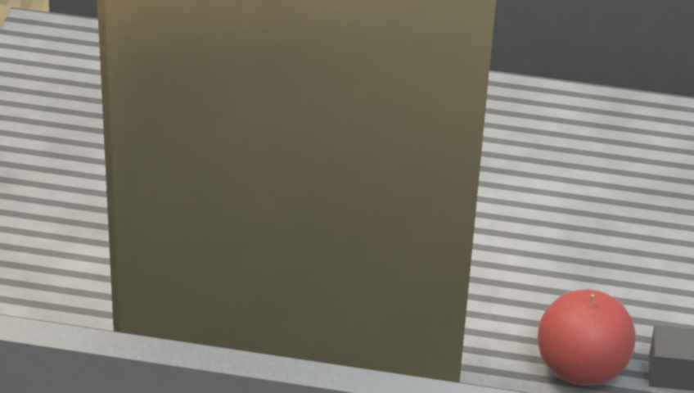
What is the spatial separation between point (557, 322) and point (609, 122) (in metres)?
0.368

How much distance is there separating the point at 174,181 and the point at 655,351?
22.59 inches

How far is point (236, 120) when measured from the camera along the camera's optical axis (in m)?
1.388

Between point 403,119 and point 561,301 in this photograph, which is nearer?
point 403,119

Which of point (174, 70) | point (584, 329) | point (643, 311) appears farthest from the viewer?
point (643, 311)

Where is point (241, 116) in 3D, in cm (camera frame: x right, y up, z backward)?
(-6.7, 5.1, -138.7)

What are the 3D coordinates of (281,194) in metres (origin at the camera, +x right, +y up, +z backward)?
(-0.043, 0.001, -1.433)

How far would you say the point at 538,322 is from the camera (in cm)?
190.8

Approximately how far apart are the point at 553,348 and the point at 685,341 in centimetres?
11.7

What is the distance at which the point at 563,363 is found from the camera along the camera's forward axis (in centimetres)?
181.1

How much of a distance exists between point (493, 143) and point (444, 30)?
0.740 m

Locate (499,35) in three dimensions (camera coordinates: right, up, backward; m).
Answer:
(0.164, 0.173, -2.346)

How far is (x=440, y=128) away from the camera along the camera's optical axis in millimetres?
1412

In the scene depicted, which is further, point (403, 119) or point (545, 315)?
point (545, 315)

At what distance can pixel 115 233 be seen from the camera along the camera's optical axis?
143.8cm

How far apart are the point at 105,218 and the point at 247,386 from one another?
763 millimetres

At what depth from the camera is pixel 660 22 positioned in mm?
2299

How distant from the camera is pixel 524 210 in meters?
2.021

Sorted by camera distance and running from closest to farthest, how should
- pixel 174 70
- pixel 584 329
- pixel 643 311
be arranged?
1. pixel 174 70
2. pixel 584 329
3. pixel 643 311

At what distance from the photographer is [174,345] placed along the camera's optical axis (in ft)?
4.155

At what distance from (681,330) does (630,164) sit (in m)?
0.268

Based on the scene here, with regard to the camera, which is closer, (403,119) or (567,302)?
(403,119)

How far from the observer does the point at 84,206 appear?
6.576ft
